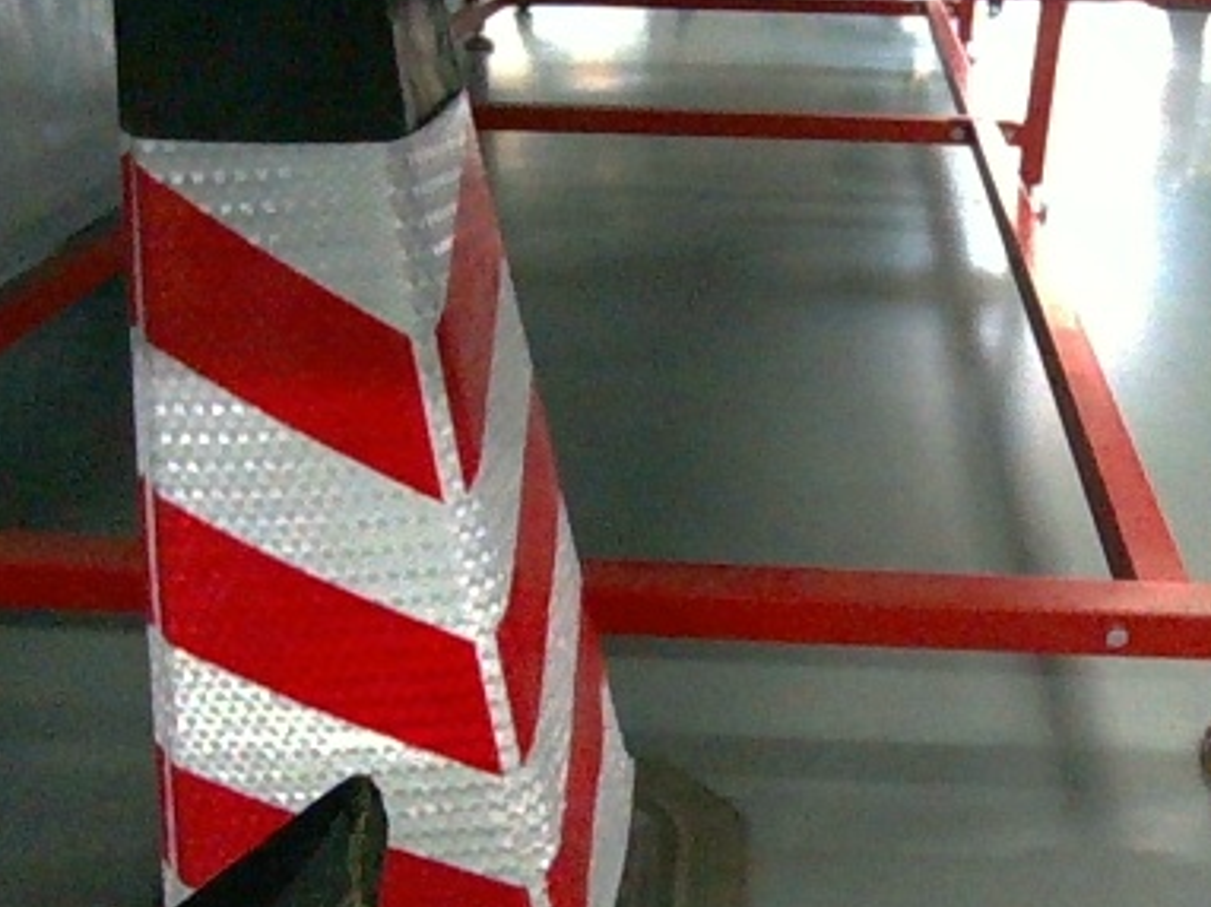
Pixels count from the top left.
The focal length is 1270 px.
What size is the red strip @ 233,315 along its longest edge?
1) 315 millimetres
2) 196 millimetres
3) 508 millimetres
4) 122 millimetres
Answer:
4)
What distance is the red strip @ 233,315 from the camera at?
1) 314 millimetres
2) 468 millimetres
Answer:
2)
